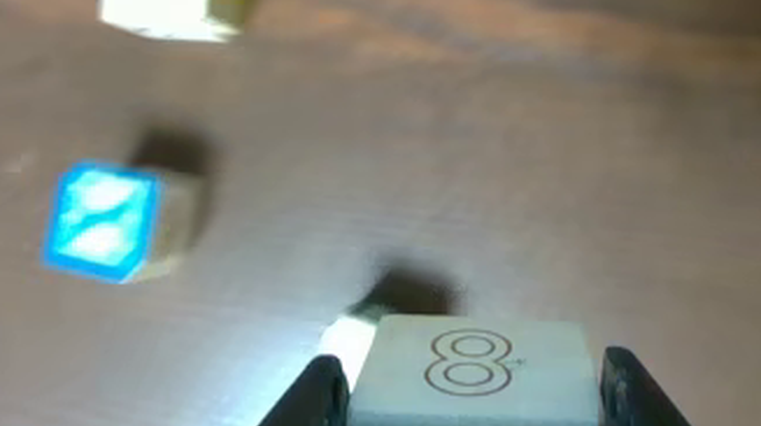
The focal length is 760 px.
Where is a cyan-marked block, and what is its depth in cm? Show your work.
Pixel: (124, 217)
Endpoints: (110, 279), (134, 168)
Size in the image = sqrt((134 - 110)**2 + (279 - 168)**2) = 114 px
Real size ~ 3.5 cm
Depth = focal length * real size / size in the image = 760 * 3.5 / 114 = 23.3 cm
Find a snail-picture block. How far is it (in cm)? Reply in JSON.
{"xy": [475, 403], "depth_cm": 8.4}
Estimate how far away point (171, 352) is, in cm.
25.7
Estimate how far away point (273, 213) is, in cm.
25.5
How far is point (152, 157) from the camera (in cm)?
26.2
